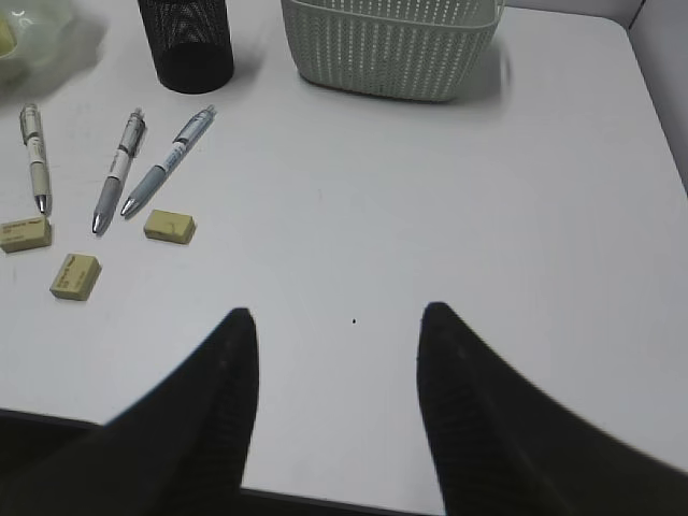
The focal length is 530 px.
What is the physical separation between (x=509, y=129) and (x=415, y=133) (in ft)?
0.30

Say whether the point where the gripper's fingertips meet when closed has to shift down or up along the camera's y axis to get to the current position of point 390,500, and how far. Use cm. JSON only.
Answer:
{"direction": "down", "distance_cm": 12.4}

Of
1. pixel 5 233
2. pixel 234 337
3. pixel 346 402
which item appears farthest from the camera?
pixel 5 233

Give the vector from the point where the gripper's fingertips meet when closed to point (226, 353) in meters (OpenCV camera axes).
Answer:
(-0.020, -0.005, -0.027)

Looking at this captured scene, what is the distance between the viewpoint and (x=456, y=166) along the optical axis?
474 millimetres

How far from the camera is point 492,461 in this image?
75 millimetres

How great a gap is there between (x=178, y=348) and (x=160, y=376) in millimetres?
21

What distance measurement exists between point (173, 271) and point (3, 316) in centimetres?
11.3

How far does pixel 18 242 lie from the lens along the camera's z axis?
0.39 m

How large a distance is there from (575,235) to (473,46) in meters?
0.19

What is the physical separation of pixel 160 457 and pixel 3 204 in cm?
43.7

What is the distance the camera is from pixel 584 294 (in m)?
0.39

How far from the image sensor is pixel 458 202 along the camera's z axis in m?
0.45

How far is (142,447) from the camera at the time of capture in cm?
6.8

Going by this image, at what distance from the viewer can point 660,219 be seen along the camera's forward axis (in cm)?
44.4

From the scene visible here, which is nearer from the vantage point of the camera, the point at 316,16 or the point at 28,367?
the point at 28,367

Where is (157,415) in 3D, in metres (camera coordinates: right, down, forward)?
(-0.027, 0.025, 0.076)

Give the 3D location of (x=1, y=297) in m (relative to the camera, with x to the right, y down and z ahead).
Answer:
(-0.240, 0.041, 0.370)

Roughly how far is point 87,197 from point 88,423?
189 mm

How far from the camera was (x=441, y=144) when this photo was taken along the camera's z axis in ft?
1.61

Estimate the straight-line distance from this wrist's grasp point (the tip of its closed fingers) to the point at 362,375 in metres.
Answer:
0.24

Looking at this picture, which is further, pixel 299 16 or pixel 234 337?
pixel 299 16

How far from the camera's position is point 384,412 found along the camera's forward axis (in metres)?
0.33

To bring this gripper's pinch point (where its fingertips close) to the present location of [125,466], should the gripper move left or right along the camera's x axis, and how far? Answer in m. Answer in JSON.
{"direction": "left", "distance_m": 0.025}

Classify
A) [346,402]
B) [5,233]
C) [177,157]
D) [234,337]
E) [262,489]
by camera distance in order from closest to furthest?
1. [234,337]
2. [262,489]
3. [346,402]
4. [5,233]
5. [177,157]

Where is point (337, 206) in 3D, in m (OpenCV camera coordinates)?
(-0.008, -0.026, 0.436)

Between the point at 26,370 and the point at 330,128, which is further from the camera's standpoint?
the point at 330,128
